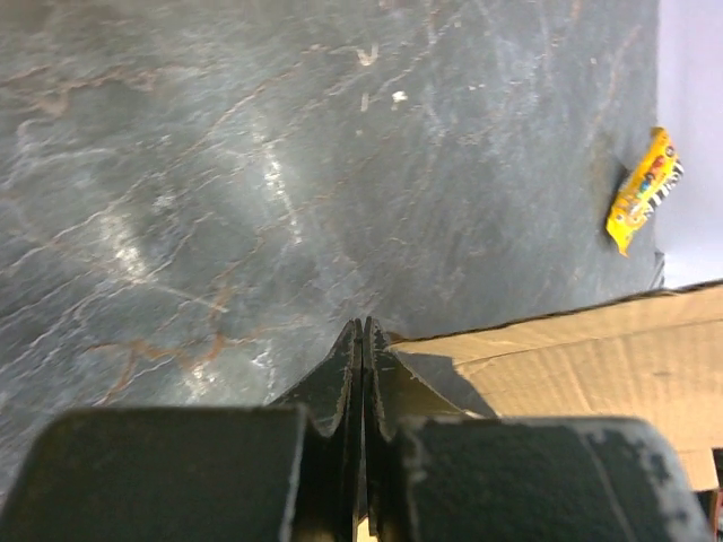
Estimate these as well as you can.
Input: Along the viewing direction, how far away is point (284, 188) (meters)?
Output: The depth is 0.161 metres.
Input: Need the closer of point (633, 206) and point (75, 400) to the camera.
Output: Going with point (75, 400).
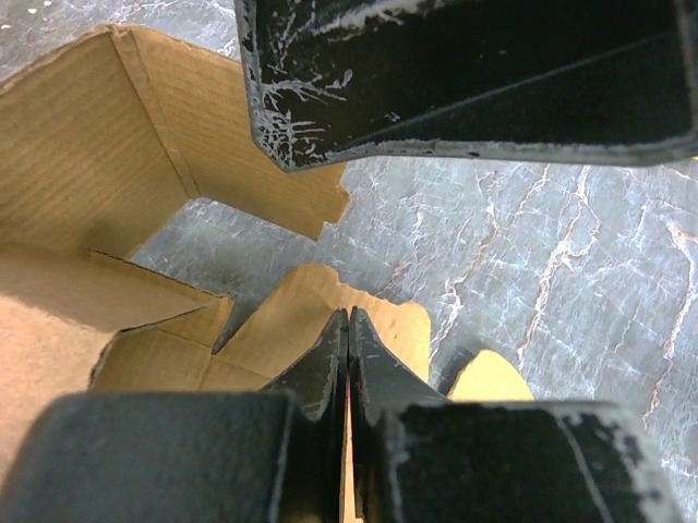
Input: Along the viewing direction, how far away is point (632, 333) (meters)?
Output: The depth is 0.207 metres.
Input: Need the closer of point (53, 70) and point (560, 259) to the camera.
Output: Going with point (53, 70).
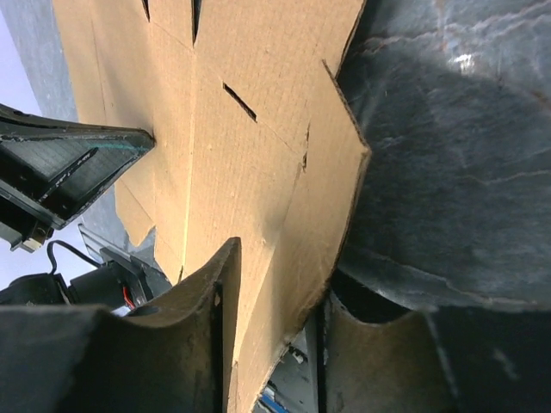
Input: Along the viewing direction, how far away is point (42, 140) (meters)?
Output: The depth is 0.201 metres.
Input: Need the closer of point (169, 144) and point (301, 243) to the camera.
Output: Going with point (301, 243).
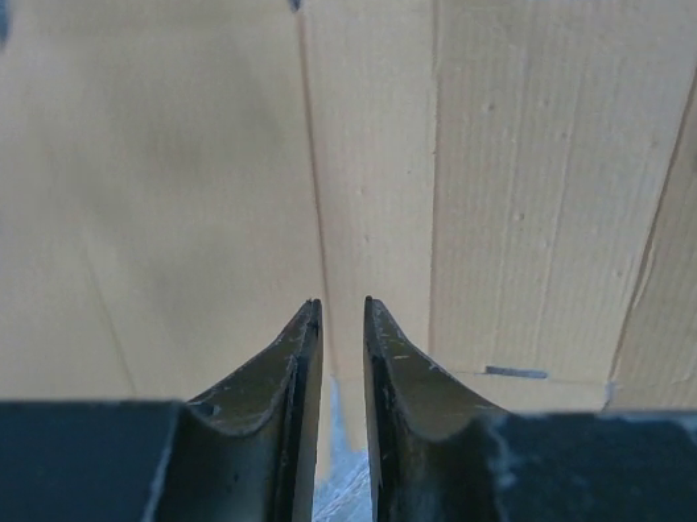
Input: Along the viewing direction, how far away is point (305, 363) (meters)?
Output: The depth is 0.099 metres.
